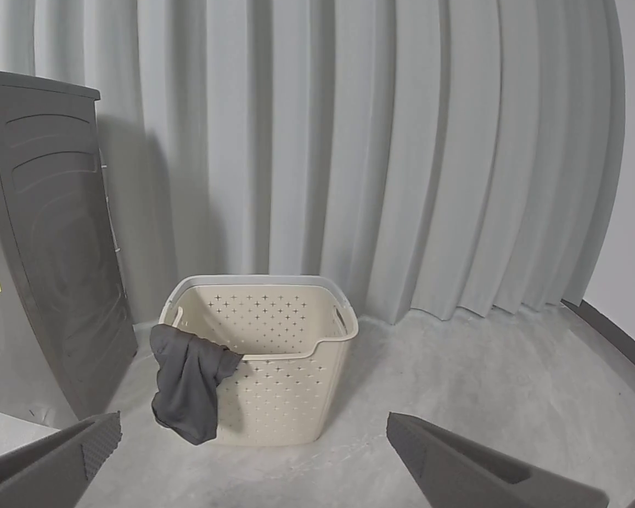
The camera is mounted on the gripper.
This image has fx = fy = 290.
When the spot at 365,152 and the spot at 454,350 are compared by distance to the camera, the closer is the spot at 365,152.
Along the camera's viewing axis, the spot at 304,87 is 766 mm out.
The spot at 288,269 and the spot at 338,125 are 504 mm apart.
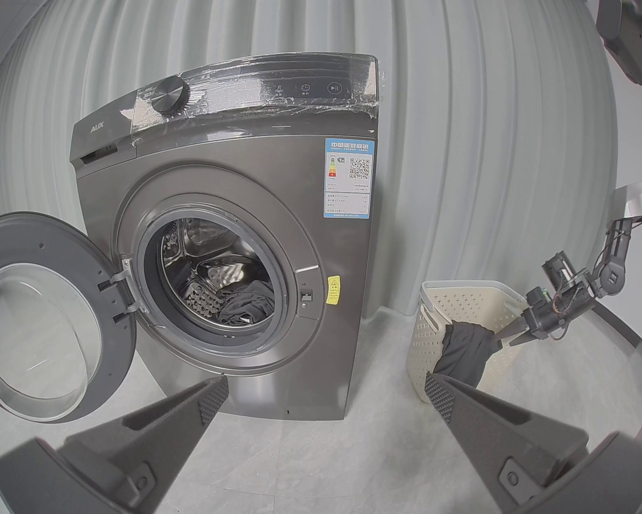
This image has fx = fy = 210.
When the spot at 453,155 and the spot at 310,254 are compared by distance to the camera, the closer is the spot at 310,254.
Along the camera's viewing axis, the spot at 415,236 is 890 mm out.
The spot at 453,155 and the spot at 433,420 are 1021 mm apart.
